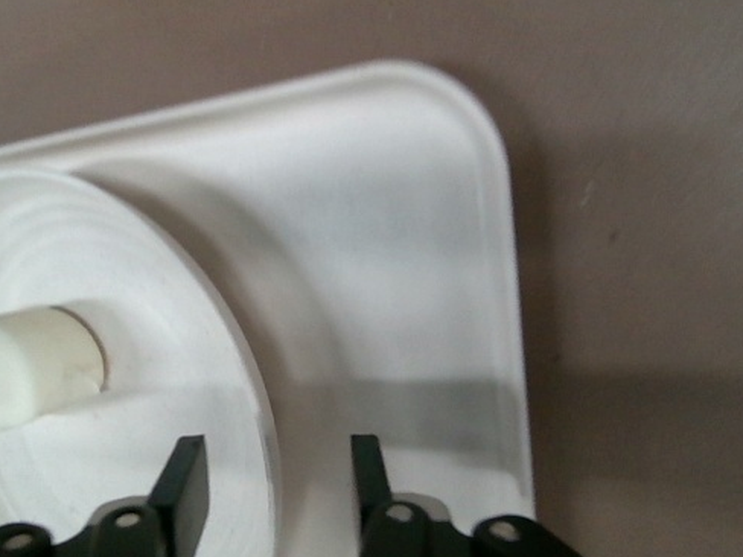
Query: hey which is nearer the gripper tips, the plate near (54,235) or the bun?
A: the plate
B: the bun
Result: B
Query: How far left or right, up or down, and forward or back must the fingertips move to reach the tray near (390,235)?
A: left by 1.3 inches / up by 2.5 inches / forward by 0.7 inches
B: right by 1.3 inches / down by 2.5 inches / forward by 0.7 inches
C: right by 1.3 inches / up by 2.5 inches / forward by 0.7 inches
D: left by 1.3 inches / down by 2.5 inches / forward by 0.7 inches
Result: C
